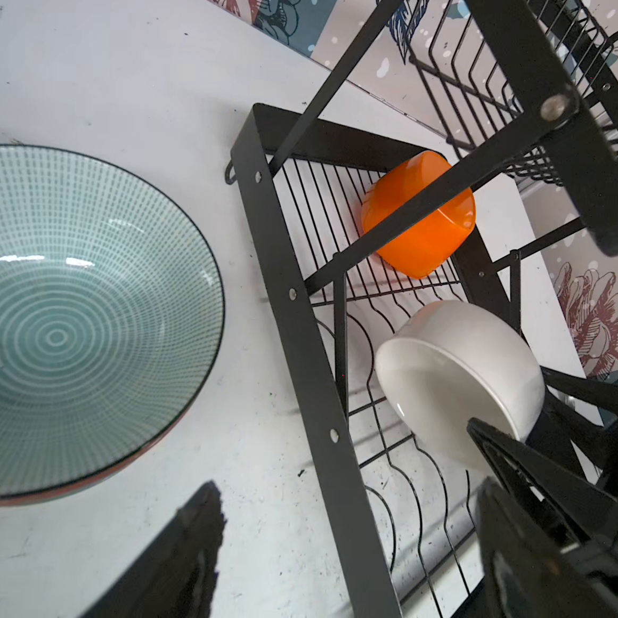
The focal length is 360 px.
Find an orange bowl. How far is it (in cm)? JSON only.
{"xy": [425, 246], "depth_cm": 37.3}
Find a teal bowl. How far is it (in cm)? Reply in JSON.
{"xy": [31, 294], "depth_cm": 15.2}
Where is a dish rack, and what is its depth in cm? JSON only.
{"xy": [538, 117], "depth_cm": 13.6}
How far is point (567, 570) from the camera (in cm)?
6.3
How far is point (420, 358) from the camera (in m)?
0.251
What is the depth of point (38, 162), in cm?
13.6
